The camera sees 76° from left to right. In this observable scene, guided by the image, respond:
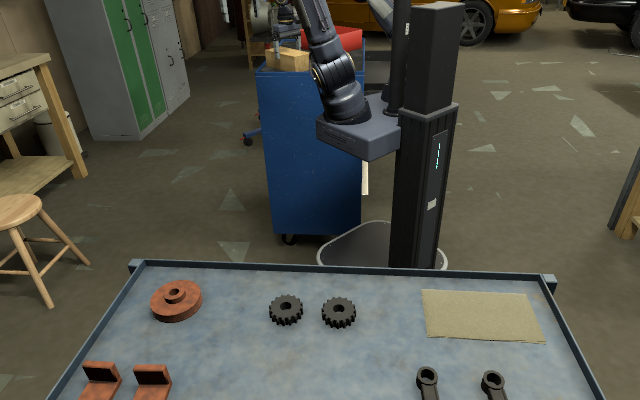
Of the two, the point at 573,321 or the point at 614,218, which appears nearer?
the point at 573,321

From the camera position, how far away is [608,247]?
2.193 meters

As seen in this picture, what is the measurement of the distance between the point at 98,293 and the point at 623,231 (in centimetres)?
273.7

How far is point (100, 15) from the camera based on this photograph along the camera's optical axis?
121.08 inches

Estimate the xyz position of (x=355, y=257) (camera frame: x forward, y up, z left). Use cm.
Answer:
(180.9, -25.2, -15.5)

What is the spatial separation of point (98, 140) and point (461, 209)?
121.64 inches

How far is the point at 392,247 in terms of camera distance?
1595 mm

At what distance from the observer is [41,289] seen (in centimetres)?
191.3

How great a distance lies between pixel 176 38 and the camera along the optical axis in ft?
13.905

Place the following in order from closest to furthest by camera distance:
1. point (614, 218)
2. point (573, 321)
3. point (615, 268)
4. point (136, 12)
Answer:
point (573, 321)
point (615, 268)
point (614, 218)
point (136, 12)

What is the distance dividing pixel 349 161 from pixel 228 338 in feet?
4.220

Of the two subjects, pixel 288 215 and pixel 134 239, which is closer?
pixel 288 215

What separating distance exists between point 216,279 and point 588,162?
3065 mm

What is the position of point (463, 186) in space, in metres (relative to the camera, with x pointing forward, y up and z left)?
(2.774, 0.091, -0.963)

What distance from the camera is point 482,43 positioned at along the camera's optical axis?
6359 millimetres

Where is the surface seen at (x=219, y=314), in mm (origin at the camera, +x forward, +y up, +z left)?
(794, -220, 193)

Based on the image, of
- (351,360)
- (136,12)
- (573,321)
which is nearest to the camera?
(351,360)

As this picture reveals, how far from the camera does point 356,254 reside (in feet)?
5.991

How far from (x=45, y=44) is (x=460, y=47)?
5.268m

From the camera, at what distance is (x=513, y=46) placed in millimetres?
6123

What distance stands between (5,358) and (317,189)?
4.955 ft

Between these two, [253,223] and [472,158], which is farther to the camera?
[472,158]

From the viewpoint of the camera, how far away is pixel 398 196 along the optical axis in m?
1.459
